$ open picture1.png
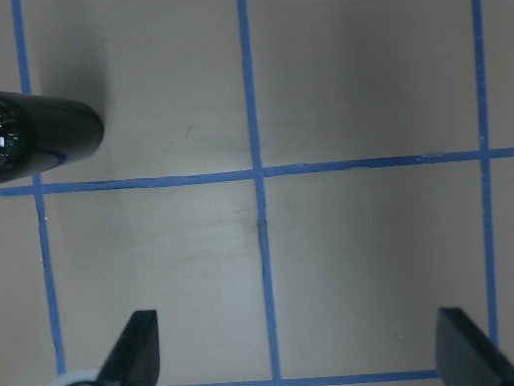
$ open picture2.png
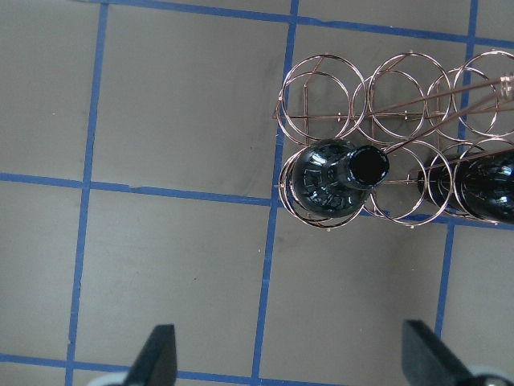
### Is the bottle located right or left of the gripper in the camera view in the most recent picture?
right

